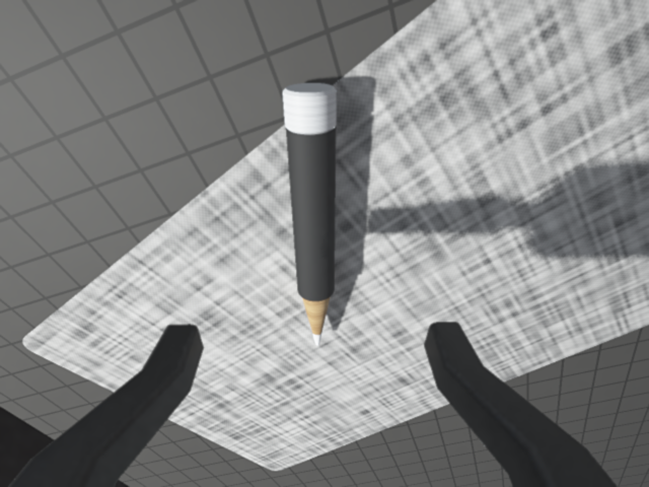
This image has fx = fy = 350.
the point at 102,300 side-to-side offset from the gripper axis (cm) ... left: 11
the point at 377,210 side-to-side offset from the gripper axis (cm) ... right: 3
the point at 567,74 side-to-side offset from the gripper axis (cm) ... right: 9
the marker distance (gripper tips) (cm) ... 5
